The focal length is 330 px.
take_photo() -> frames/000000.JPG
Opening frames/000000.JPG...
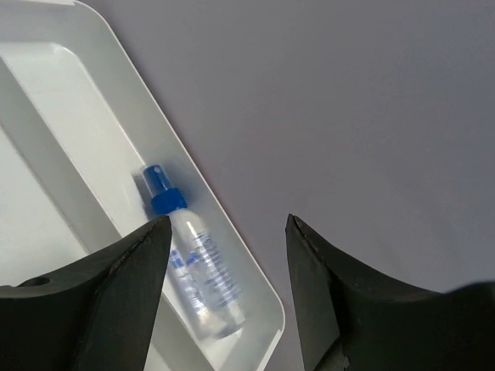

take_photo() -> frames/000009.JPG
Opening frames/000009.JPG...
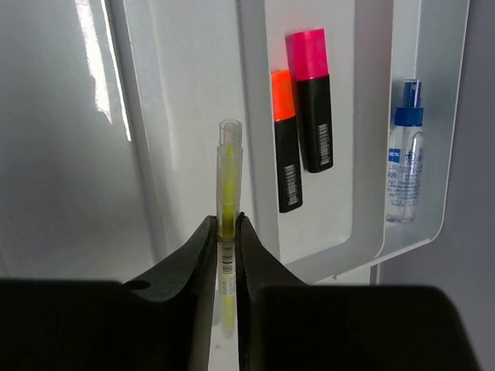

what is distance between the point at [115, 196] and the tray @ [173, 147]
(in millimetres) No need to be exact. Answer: 48 mm
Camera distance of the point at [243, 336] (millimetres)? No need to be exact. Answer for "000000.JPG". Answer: 229 mm
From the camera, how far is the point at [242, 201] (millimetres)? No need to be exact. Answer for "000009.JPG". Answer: 252 mm
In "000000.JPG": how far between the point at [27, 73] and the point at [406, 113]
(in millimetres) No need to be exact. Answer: 229 mm
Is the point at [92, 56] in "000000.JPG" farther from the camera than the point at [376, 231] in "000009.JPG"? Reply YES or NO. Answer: NO
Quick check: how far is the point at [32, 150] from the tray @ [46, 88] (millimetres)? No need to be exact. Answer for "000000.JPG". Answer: 60 mm
